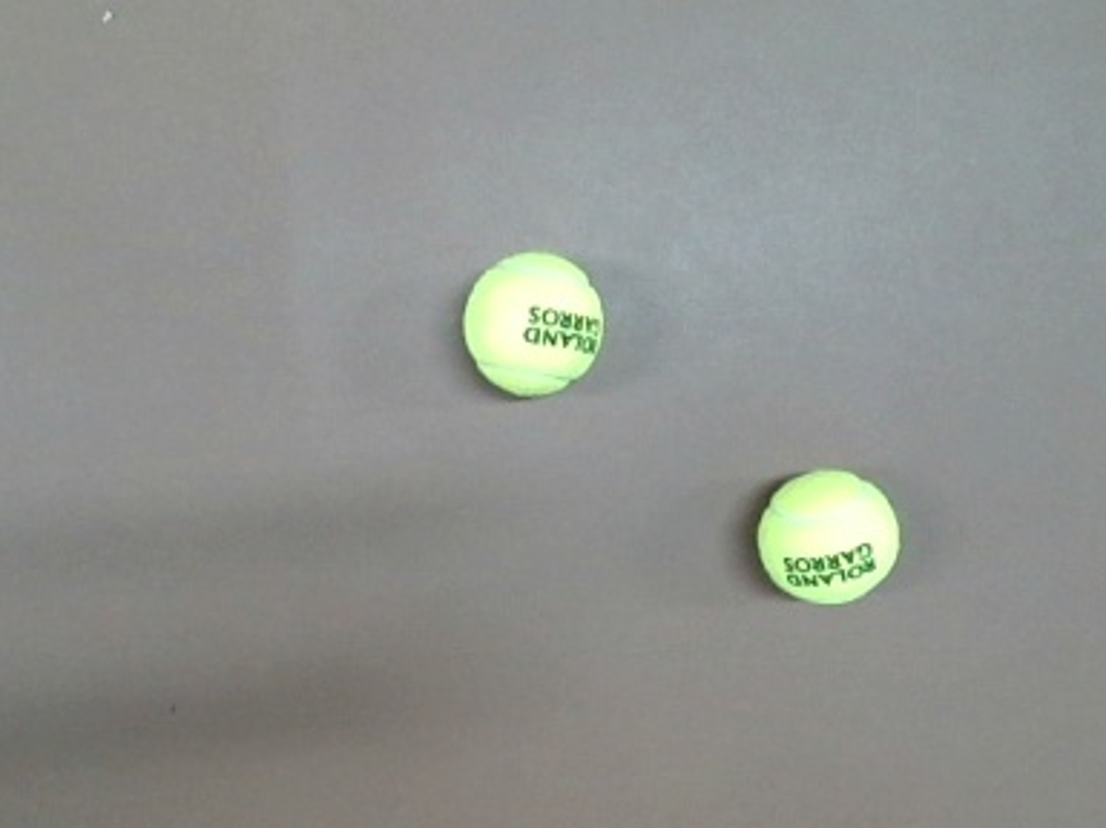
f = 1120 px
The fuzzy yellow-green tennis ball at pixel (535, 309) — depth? Roughly 0.515 m
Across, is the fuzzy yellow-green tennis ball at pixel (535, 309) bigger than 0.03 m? Yes
